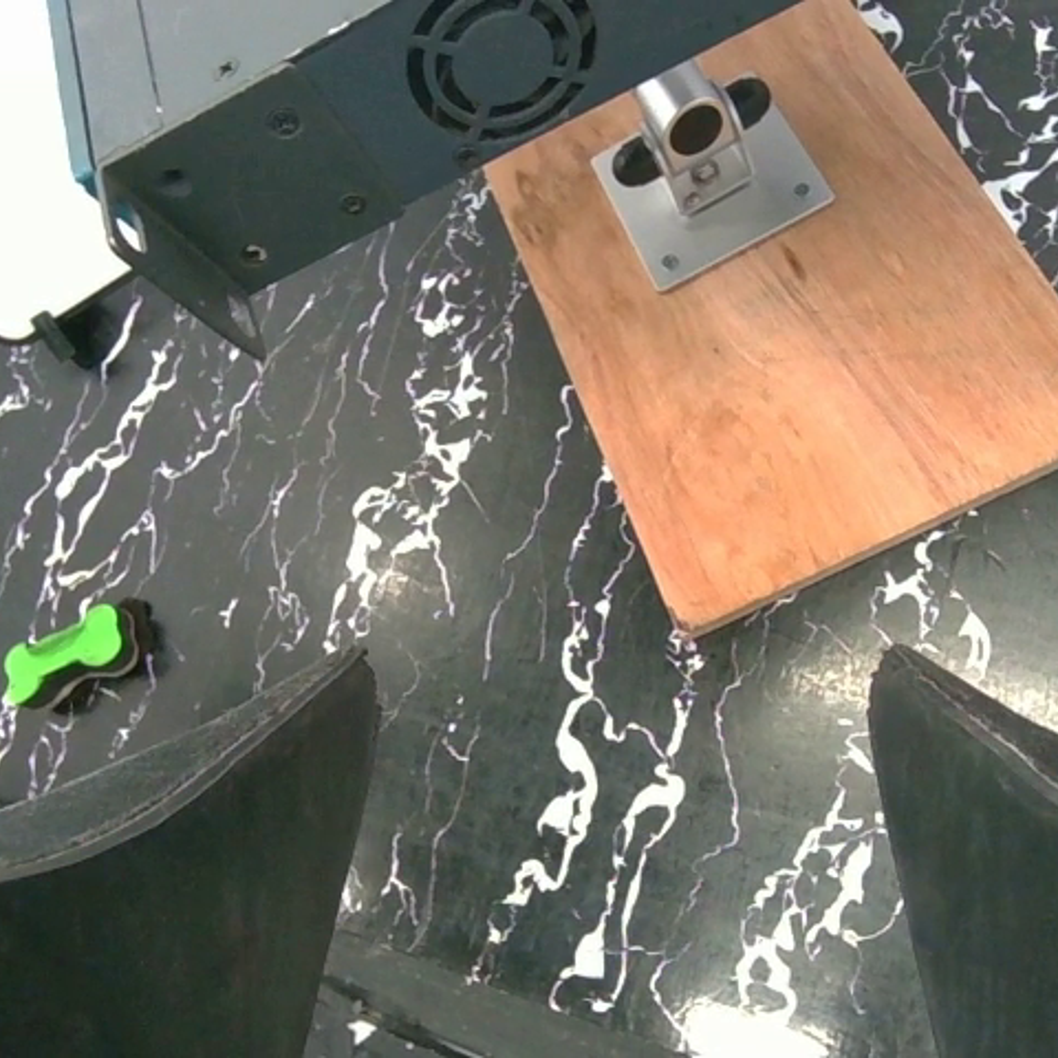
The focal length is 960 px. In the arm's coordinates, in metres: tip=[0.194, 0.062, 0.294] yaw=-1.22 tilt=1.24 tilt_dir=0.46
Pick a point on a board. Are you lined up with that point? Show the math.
Board: at (862, 380)
Spot straight below the gripper: (805, 797)
Error right in the picture: about 0.041 m
Error up in the picture: about 0.186 m
Picture right, in the arm's axes = (cos(yaw), sin(yaw)) = (cos(-1.22), sin(-1.22)) = (0.344, -0.939)
Picture up, in the arm's axes = (-sin(yaw), cos(yaw)) = (0.939, 0.344)
Move = error right * picture right + error up * picture up = 0.041 * (0.344, -0.939) + 0.186 * (0.939, 0.344) = (0.189, 0.025) m
Target = tip + move = (0.194, 0.062) + (0.189, 0.025) = (0.383, 0.087) m
Length of the move = sqrt(0.189^2 + 0.025^2) = 0.191 m
Lined up (within 0.02 m)? 0.191 >= 0.02, so no
